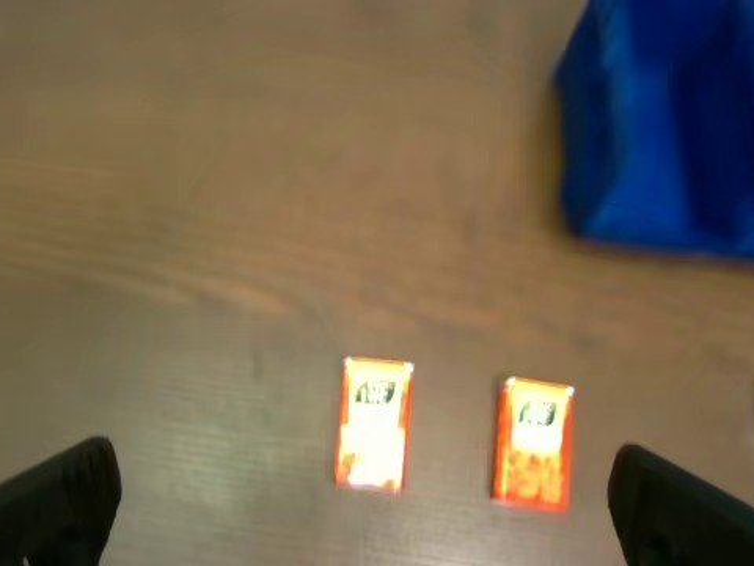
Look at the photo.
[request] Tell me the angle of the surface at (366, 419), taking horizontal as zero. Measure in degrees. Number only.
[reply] 8
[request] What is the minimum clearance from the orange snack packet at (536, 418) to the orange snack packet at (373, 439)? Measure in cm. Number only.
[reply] 4.6
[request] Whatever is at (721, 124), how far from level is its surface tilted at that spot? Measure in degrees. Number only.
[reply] 88
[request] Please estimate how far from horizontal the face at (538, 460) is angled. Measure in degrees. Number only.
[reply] 4
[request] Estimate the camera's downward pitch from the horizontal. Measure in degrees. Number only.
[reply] 69
